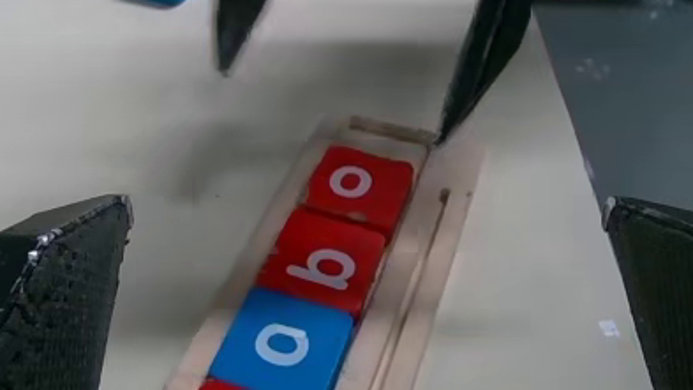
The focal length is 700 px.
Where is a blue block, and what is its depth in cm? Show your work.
Pixel: (283, 348)
Edge pixels: (231, 325), (339, 368)
Span in the image = sqrt((339 - 231)**2 + (368 - 325)**2) = 116 px
Actual span ~ 3.2 cm
Distance = focal length * actual span / span in the image = 700 * 3.2 / 116 = 19.3 cm
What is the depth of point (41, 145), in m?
0.262
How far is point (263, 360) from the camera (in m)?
0.183
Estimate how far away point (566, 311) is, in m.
0.206
